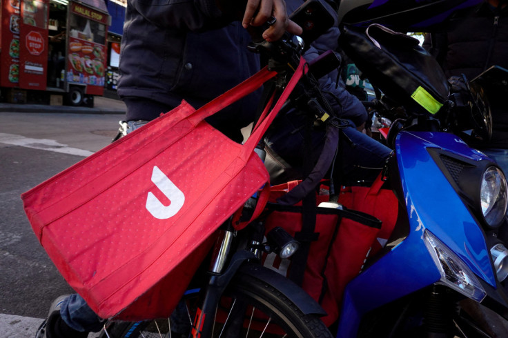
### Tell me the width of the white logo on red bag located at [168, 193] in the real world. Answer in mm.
79

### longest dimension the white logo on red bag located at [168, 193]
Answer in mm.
111

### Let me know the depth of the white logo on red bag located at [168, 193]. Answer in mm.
1123

